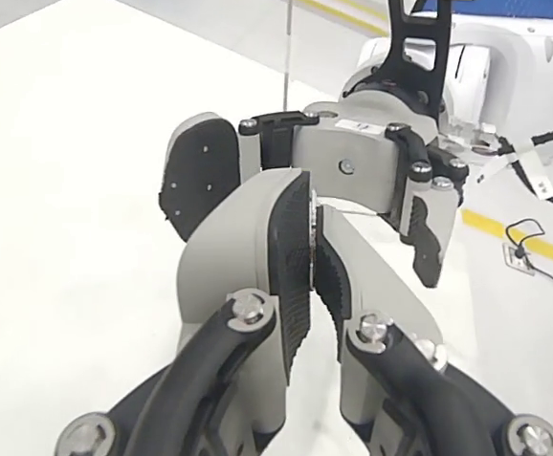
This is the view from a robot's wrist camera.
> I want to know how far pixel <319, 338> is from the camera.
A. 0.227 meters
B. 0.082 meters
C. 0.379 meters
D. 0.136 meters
C.
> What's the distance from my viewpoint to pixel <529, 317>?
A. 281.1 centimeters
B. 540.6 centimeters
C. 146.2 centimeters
C.
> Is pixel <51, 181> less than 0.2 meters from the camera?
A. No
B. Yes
A.
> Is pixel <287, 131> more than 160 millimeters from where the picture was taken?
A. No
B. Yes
B.
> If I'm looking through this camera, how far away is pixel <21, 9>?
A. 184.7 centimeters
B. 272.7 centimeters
A.
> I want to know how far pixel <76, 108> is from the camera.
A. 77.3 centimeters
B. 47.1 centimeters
B.
